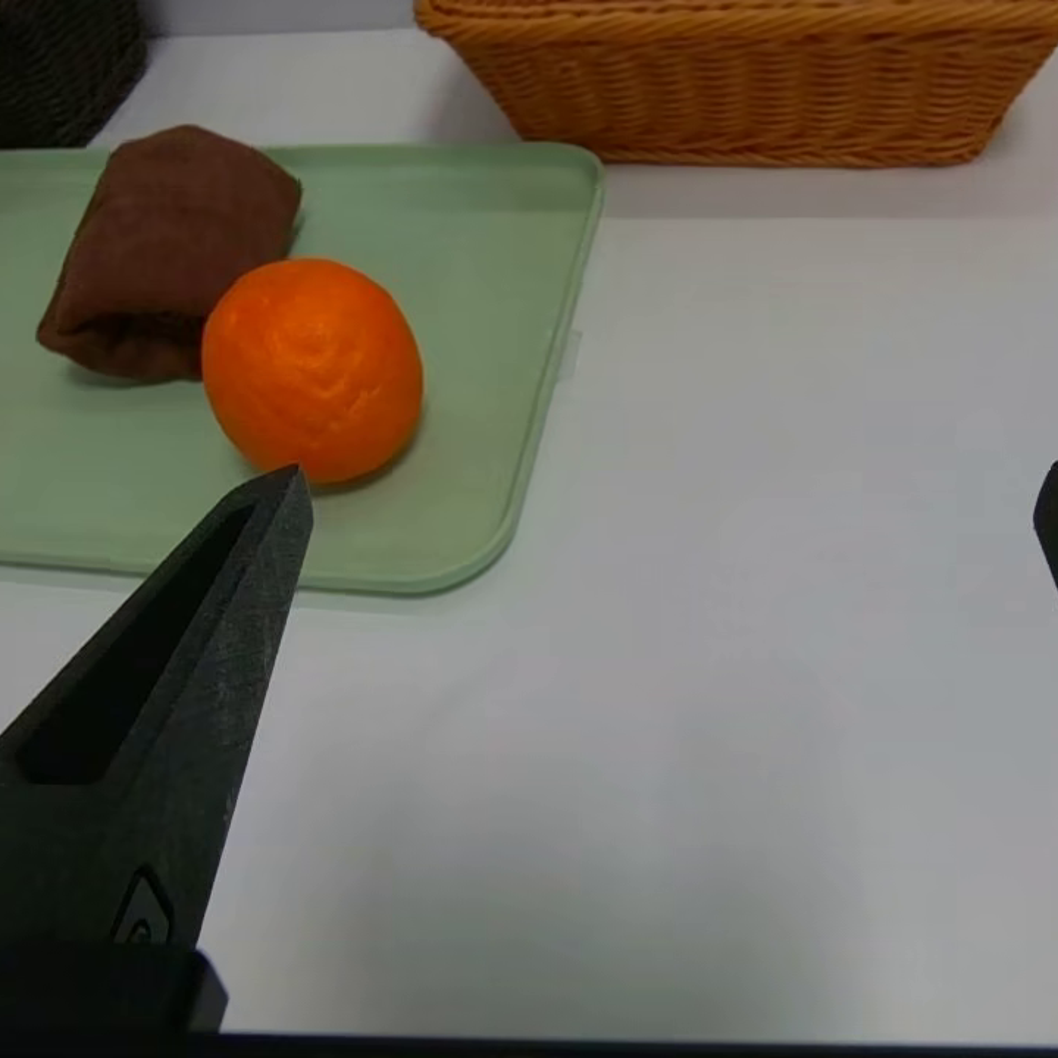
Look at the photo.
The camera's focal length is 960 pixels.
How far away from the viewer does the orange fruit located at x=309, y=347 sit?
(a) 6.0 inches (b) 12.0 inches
b
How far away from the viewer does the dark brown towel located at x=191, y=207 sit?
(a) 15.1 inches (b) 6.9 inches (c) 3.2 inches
a
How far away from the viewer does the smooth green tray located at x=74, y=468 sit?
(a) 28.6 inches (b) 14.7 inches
b
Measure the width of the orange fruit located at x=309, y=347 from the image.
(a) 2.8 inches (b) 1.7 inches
a
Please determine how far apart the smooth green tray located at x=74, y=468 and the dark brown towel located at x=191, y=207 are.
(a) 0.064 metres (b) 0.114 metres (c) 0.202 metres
b
